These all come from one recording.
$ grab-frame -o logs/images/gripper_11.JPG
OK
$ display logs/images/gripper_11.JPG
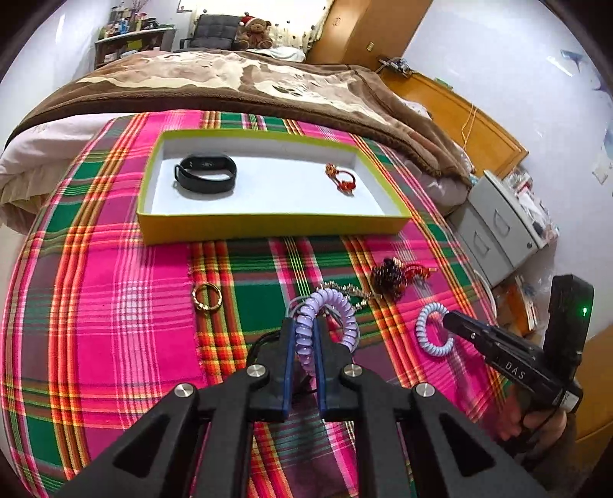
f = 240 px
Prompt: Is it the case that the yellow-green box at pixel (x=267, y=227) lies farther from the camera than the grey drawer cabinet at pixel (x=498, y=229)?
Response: Nope.

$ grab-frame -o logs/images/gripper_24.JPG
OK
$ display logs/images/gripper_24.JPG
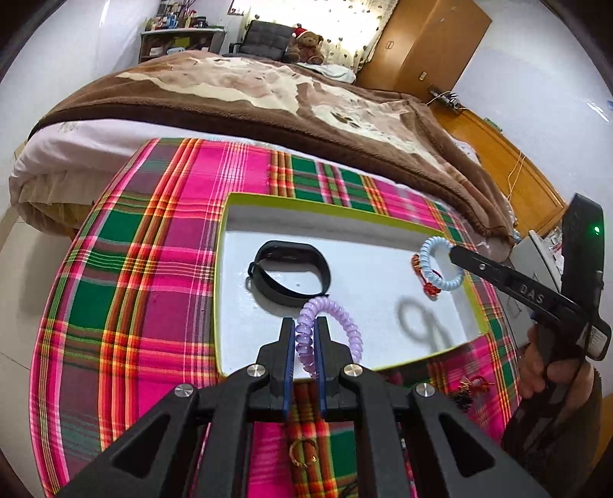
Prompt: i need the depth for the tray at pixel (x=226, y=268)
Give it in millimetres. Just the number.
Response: 182

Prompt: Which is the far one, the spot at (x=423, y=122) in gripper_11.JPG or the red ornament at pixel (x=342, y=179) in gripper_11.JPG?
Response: spot at (x=423, y=122) in gripper_11.JPG

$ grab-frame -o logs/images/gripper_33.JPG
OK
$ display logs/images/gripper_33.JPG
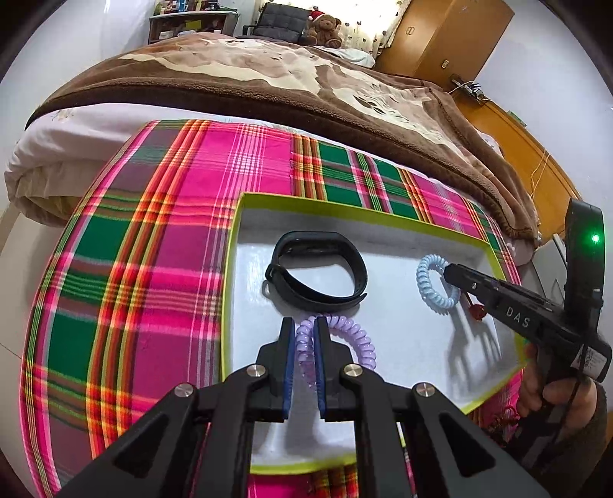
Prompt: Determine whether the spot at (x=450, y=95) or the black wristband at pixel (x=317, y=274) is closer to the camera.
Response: black wristband at pixel (x=317, y=274)

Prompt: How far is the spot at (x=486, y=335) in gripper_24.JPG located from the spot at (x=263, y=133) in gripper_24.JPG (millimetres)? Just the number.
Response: 501

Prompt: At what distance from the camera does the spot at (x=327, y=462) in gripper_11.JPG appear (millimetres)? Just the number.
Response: 114

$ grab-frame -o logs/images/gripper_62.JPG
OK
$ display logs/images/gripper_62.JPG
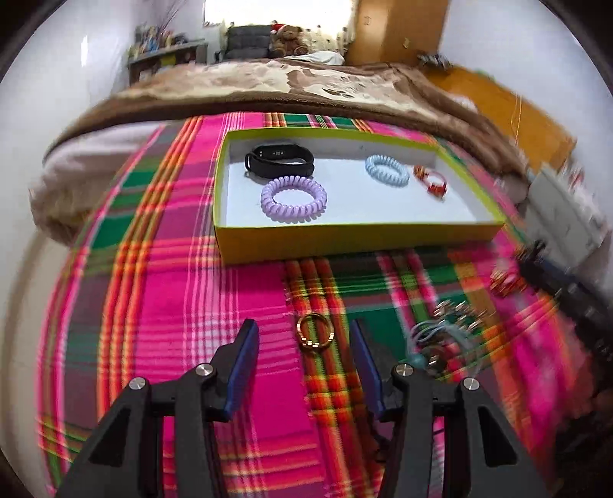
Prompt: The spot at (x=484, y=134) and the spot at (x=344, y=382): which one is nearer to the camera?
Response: spot at (x=344, y=382)

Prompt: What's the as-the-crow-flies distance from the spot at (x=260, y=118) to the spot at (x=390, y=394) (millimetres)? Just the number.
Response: 364

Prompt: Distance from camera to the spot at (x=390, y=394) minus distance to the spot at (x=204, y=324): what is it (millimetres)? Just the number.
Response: -54

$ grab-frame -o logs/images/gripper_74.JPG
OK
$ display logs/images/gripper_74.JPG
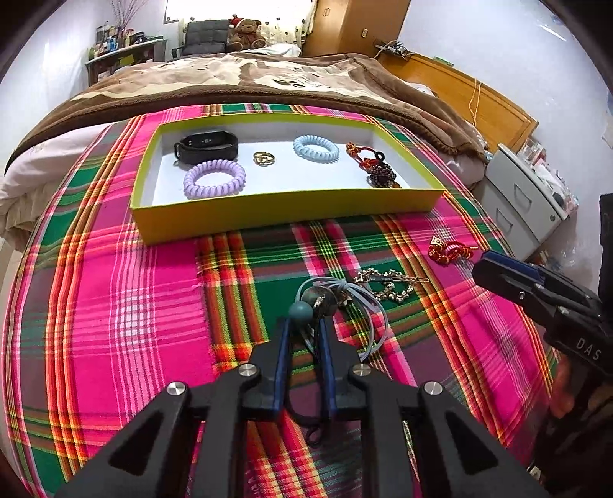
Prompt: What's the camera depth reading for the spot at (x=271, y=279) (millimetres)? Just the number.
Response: 144

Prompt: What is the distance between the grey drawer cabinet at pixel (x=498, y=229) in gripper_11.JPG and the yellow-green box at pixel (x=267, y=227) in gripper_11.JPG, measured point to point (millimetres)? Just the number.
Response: 960

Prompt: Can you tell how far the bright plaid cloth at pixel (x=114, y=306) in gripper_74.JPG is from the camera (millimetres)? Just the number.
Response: 108

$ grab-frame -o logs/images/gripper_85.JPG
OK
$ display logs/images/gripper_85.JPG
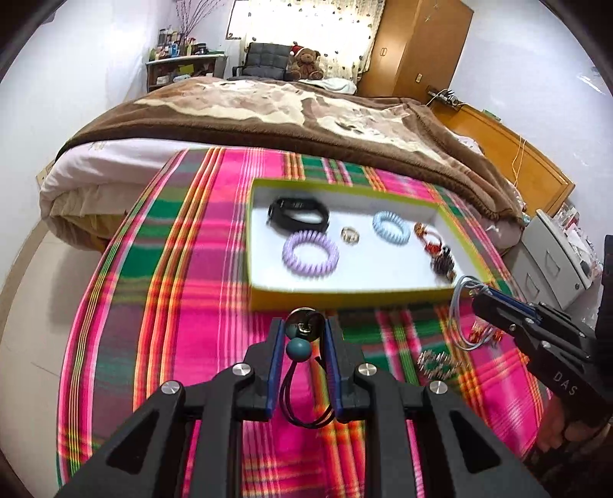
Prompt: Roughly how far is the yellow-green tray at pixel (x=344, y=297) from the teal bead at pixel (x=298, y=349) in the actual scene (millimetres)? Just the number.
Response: 77

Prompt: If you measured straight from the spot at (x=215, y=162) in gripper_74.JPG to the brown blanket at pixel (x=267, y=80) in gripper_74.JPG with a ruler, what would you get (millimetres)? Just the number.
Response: 783

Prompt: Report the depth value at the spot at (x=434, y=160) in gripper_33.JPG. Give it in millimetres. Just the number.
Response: 404

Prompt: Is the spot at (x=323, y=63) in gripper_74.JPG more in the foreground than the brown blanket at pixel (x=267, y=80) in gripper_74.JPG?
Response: Nope.

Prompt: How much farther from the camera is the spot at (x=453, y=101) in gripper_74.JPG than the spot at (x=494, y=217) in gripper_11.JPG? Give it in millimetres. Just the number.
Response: 279

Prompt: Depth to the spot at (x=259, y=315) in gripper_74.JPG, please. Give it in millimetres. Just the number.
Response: 130

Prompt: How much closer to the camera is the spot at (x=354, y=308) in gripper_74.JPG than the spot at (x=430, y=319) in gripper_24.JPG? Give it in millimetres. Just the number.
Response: 79

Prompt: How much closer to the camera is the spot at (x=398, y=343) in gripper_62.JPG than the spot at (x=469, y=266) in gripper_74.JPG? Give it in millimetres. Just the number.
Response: 66

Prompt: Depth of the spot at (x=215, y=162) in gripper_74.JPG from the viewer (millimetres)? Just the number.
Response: 190

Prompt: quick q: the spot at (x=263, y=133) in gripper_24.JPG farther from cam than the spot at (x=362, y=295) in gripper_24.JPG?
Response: Yep.

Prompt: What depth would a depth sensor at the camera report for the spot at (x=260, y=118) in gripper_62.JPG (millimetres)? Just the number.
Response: 302

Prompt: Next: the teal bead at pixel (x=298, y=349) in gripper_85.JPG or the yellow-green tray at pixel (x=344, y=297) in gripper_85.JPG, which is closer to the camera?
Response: teal bead

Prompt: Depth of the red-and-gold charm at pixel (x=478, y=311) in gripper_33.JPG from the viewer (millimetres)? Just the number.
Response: 183

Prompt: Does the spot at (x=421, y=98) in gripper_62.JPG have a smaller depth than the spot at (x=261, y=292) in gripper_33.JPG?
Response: Nope.

